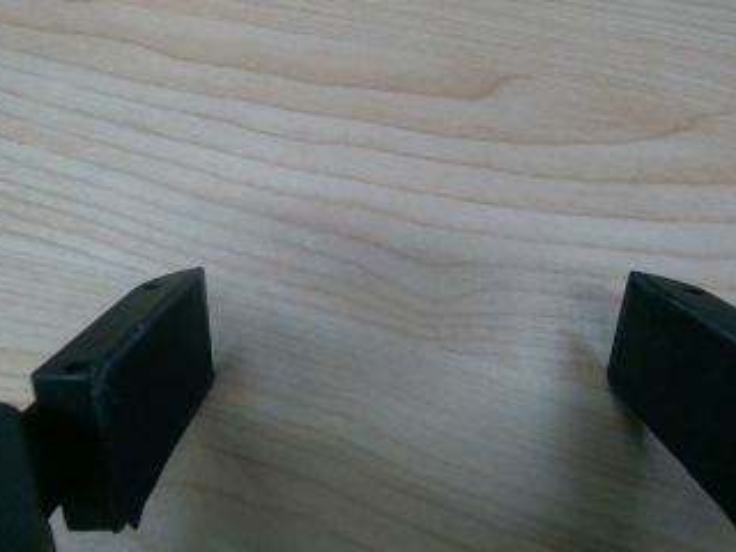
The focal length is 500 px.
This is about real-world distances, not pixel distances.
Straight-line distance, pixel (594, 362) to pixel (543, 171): 5 centimeters.
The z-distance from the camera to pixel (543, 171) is 13 centimeters.
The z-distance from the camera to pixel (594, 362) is 10 centimeters.
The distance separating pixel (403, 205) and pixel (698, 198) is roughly 7 centimeters.
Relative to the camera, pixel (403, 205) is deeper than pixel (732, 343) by 5 centimeters.
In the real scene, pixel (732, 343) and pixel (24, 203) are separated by 15 centimeters, point to point.
